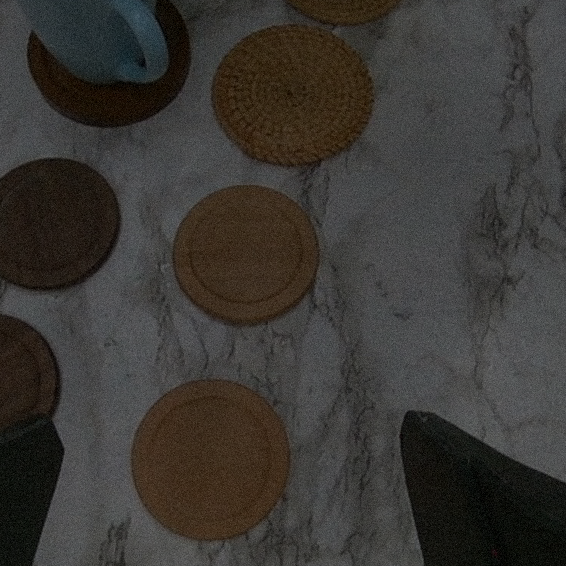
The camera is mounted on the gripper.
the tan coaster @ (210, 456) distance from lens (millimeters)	341
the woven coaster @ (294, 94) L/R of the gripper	right
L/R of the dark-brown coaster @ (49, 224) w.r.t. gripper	left
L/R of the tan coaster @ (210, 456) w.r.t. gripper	left
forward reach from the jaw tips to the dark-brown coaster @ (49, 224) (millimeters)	222
